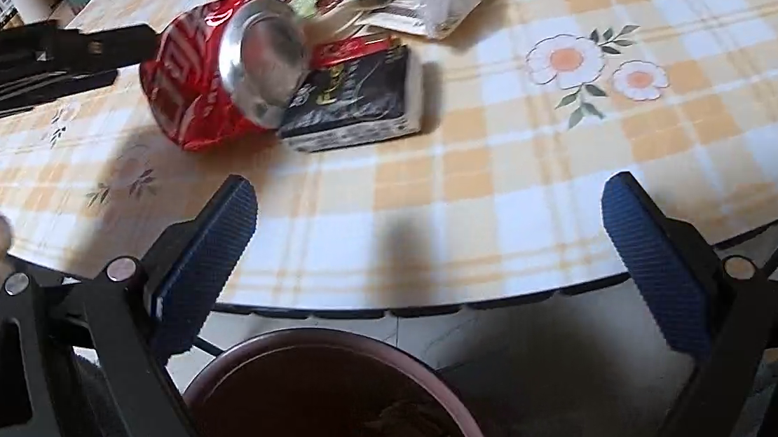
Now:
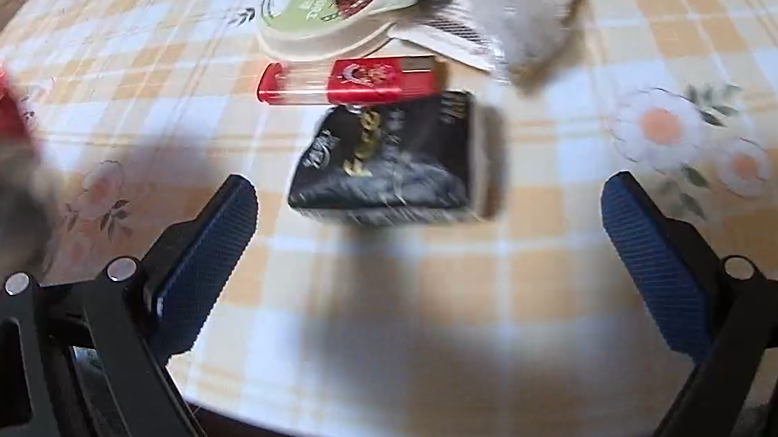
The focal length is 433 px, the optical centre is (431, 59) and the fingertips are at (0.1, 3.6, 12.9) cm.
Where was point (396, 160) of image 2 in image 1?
[353, 89]
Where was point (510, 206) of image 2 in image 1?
[443, 123]
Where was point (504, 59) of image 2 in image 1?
[433, 22]
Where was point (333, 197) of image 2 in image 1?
[310, 123]
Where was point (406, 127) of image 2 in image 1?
[360, 68]
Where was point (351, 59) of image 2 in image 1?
[328, 42]
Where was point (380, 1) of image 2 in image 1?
[347, 0]
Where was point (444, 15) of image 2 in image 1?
[395, 4]
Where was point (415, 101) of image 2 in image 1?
[368, 54]
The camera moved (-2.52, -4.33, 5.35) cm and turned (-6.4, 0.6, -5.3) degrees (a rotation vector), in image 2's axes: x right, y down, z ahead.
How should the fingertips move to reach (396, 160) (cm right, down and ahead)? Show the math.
Match in image 1: (353, 89)
Lens distortion: small
Corrected for the turn = (353, 89) rotated by (6.4, -0.6, 5.3) degrees = (348, 33)
Parallax in y = 33 − 160 = -127 px
Pixels from centre = 33 − 59 = -26 px
Depth = (focal length × move down − pixels from centre × move ahead) ÷ parallax = (433 × (-4.33) − (-26) × 5.35) ÷ (-127) = (-1874.89 − (-139.1)) ÷ (-127) = -1735.79 ÷ (-127) = 13.7 cm
Right of the camera = (x − centre x) × depth ÷ focal length = (396 − 431) × 13.7 ÷ 433 = -1.1 cm
Down from the camera = (y − centre y) × depth ÷ focal length = (160 − 59) × 13.7 ÷ 433 = 3.2 cm
Offset = (right, down, depth) − fingertips = (-1.1, 3.2, 13.7) − (0.1, 3.6, 12.9) = (-1.2, -0.4, 0.8) cm
Between the fingers? maybe
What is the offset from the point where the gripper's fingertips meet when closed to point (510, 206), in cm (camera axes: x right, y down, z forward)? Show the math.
Match in image 1: (443, 123)
Lens distortion: small
Corrected for the turn = (443, 123) rotated by (6.4, -0.6, 5.3) degrees = (435, 75)
Parallax in y = 75 − 206 = -131 px
Pixels from centre = 75 − 59 = 16 px
Depth = (focal length × move down − pixels from centre × move ahead) ÷ parallax = (433 × (-4.33) − 16 × 5.35) ÷ (-131) = (-1874.89 − 85.6) ÷ (-131) = -1960.49 ÷ (-131) = 15.0 cm
Right of the camera ≈ 2.9 cm
Down from the camera ≈ 5.4 cm
Offset = (right, down, depth) − fingertips = (2.9, 5.4, 15.0) − (0.1, 3.6, 12.9) = (2.8, 1.8, 2.1) cm
Between the fingers? no
